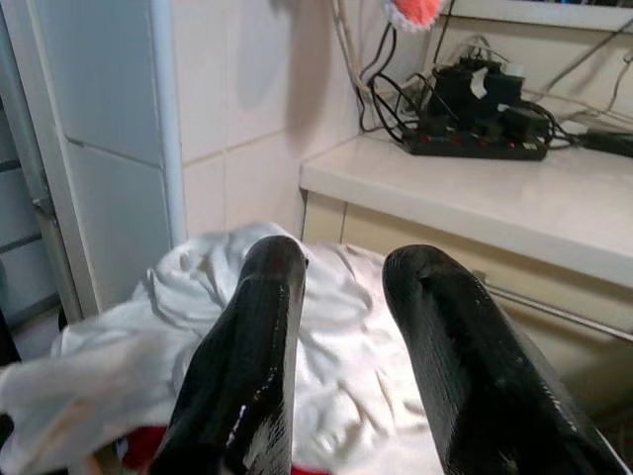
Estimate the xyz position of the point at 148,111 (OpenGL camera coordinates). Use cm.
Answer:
(-12.8, 9.5, -31.1)

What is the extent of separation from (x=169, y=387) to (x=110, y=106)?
23.1cm

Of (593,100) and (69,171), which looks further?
(593,100)

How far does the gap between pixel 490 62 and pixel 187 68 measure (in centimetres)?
67.2

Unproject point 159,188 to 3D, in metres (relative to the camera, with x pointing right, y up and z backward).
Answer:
(-0.131, 0.037, -0.341)

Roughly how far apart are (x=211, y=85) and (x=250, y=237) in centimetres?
15.3

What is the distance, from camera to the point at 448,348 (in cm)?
6.5

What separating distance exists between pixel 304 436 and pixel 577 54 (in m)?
0.880

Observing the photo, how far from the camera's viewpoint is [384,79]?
25.68 inches

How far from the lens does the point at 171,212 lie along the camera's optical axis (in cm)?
35.1

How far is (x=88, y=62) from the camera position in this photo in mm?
318

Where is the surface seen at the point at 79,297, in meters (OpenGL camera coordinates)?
(-0.268, -0.075, -0.457)

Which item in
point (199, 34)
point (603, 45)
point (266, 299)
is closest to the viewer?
point (266, 299)

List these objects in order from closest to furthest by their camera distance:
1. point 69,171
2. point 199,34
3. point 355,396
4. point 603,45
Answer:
point 355,396, point 199,34, point 69,171, point 603,45

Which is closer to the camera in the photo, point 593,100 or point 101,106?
point 101,106

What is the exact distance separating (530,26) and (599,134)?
0.824 ft

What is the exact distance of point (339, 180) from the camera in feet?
1.678

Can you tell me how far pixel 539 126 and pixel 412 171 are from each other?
0.926 feet

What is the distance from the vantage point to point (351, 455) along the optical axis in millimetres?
186

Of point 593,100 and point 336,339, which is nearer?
point 336,339

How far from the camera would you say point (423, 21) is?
31.1 centimetres

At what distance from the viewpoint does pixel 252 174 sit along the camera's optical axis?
1.426 ft

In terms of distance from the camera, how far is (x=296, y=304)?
0.079 metres
